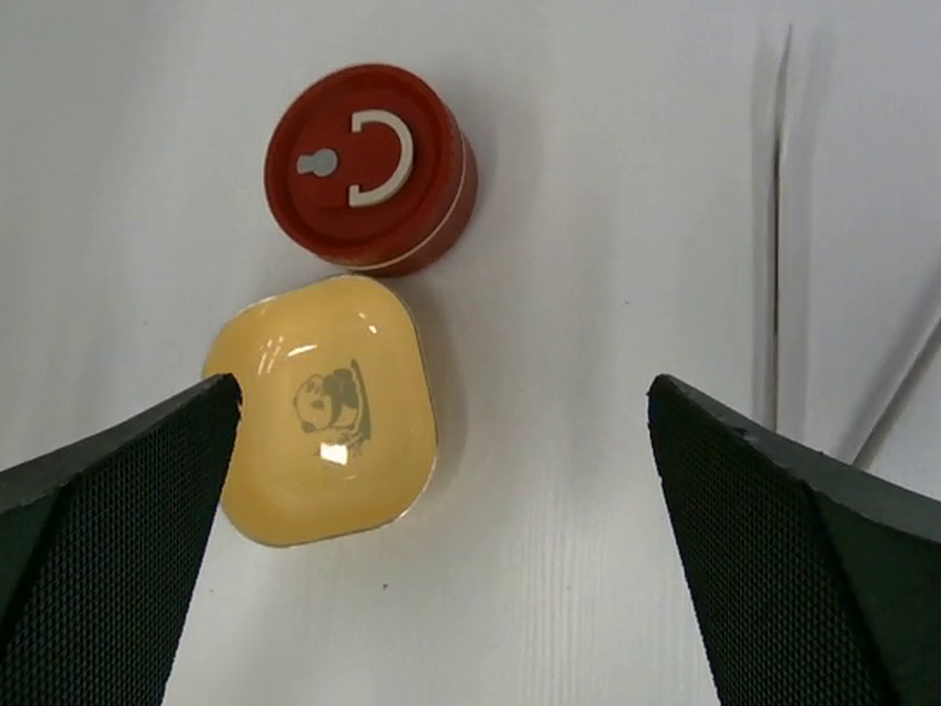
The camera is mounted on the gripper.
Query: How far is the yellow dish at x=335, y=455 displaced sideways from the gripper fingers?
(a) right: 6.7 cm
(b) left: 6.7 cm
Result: b
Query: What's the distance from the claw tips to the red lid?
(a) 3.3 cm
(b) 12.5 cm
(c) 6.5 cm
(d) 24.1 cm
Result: d
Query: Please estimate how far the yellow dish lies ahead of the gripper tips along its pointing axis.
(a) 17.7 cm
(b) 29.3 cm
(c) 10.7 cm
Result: c
